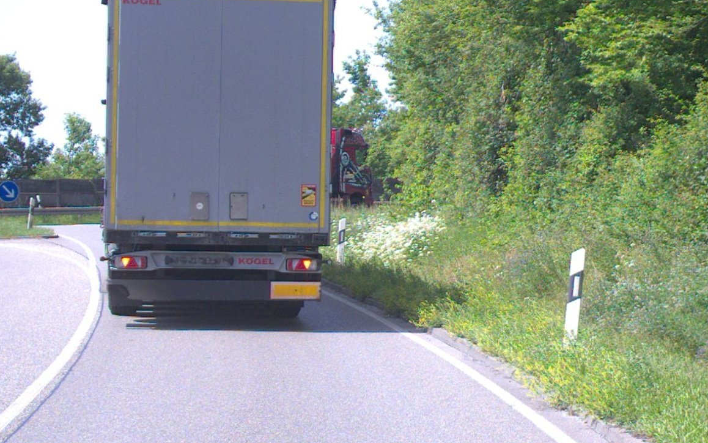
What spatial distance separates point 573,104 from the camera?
38707 mm

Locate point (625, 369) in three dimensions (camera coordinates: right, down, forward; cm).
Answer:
(210, 114, 1610)

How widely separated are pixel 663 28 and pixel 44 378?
18.4 metres

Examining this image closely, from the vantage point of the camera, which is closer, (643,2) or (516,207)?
(643,2)

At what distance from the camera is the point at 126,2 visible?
23.1 metres

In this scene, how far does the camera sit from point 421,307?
25.7 metres

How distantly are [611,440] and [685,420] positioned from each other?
0.54 metres

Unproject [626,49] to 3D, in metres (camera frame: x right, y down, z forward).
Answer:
(4.63, -2.90, 35.45)

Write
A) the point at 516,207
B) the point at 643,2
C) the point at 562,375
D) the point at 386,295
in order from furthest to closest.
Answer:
1. the point at 516,207
2. the point at 643,2
3. the point at 386,295
4. the point at 562,375

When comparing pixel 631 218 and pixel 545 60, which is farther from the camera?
pixel 545 60

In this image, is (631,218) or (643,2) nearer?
(631,218)

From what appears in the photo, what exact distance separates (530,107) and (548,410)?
2752 cm

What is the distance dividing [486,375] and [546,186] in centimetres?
2068

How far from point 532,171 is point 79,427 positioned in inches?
1070

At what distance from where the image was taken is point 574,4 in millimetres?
37161

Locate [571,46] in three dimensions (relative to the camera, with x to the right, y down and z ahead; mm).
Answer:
(4096, -3273, 39239)

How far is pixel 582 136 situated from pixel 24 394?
21.2m

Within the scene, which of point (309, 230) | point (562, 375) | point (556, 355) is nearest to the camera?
point (562, 375)

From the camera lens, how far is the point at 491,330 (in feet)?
69.1

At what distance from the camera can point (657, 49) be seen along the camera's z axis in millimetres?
33300

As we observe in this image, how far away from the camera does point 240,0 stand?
2315 centimetres

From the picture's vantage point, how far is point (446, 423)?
1459 centimetres

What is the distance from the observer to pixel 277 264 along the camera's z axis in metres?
23.4
